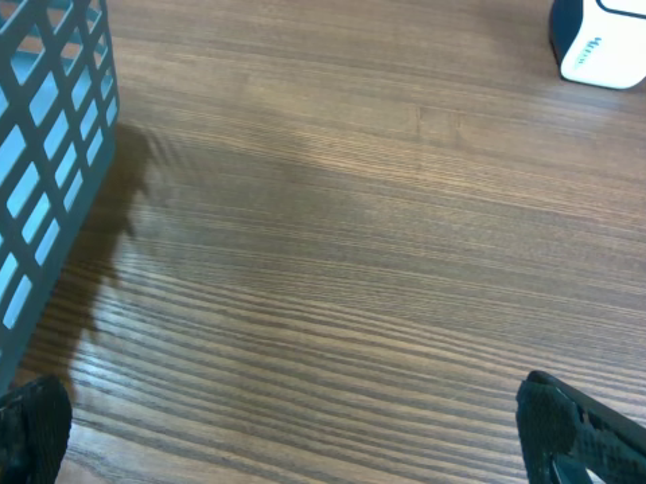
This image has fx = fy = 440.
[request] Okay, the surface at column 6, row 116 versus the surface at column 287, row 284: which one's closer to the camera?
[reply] The surface at column 6, row 116.
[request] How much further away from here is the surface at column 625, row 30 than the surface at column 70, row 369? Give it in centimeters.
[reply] About 19.3 cm.
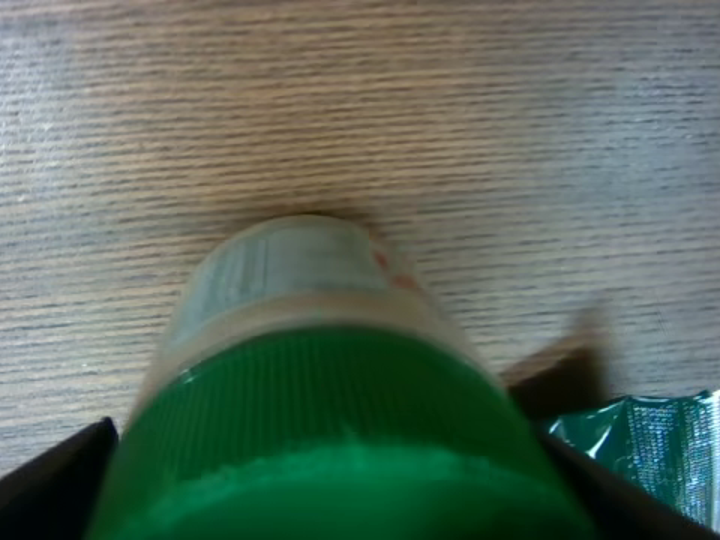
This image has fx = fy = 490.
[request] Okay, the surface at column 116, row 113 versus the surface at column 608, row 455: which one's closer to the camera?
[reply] The surface at column 116, row 113.
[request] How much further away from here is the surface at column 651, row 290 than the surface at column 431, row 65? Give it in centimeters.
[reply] About 3.2 cm.
